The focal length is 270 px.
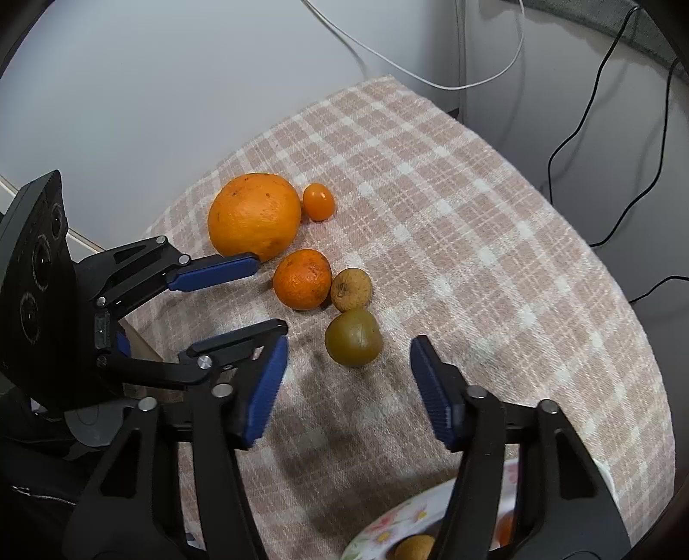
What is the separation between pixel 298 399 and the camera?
15.7cm

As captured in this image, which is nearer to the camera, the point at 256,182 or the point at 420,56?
the point at 256,182

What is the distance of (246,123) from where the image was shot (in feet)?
0.86

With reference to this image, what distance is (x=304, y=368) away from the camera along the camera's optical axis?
166 millimetres

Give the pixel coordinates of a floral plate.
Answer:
[388,534]

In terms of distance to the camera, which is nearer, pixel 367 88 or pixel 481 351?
pixel 481 351

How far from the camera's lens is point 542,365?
0.412 ft

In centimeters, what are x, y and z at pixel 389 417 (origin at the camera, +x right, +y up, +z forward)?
(2.6, -8.7, 14.1)

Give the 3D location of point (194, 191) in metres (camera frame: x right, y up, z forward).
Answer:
(-0.181, 0.096, 0.269)

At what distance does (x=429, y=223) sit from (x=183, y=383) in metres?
0.18

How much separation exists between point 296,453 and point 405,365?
0.09 m

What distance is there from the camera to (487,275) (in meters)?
0.16

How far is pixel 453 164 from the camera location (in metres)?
0.20

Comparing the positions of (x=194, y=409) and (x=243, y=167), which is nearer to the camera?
(x=194, y=409)

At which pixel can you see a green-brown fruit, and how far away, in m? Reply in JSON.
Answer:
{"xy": [353, 337], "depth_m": 0.142}

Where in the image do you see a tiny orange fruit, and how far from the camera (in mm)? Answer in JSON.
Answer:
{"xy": [319, 201], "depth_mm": 193}

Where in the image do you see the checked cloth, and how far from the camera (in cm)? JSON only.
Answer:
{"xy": [495, 241], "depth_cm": 16.2}

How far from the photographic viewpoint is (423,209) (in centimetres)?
18.6

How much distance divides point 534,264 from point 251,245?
0.636 ft

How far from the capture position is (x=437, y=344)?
0.494 feet

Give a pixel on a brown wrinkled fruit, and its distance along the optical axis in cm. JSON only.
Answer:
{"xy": [351, 290], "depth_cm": 15.8}

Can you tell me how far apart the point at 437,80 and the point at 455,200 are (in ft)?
0.98

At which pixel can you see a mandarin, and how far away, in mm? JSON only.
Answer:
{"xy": [302, 279], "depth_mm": 157}
